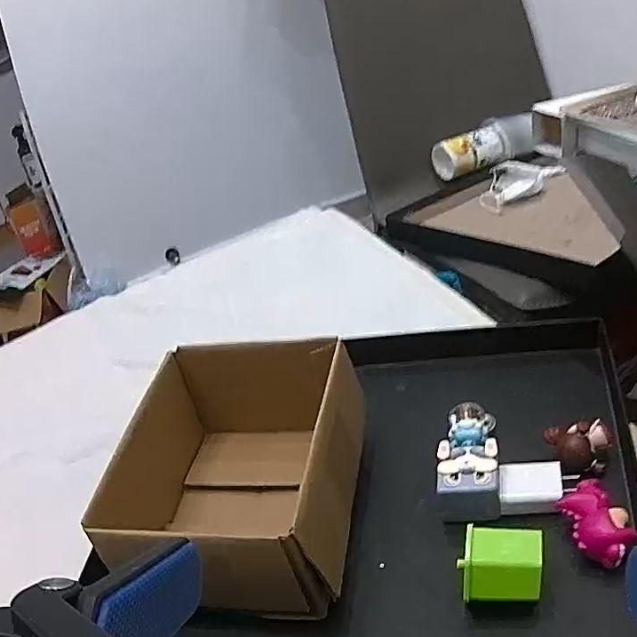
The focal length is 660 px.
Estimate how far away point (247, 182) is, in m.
1.831
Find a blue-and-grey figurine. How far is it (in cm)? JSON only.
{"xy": [466, 461], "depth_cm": 47.0}
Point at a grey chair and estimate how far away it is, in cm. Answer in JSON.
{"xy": [438, 39], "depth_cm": 101.9}
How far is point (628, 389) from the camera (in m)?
0.937
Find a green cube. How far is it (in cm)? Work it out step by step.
Pixel: (502, 563)
Edges: (457, 565), (543, 567)
Apparent size = √((543 - 457)² + (567 - 565)²) = 86 px
Actual size ≈ 5.3 cm
Distance from the camera = focal length · actual size / apparent size = 660 · 5.3 / 86 = 40.7 cm
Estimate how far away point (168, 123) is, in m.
1.621
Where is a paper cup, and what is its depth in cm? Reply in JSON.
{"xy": [469, 146], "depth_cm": 101.6}
